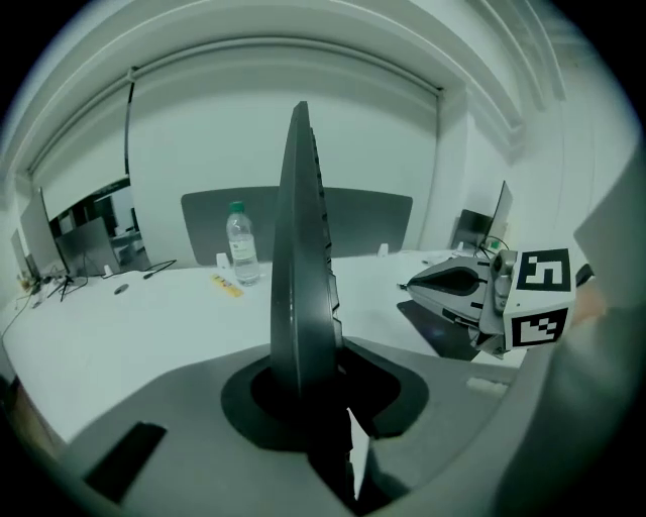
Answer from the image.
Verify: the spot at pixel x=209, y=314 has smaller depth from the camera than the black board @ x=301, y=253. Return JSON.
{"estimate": false}

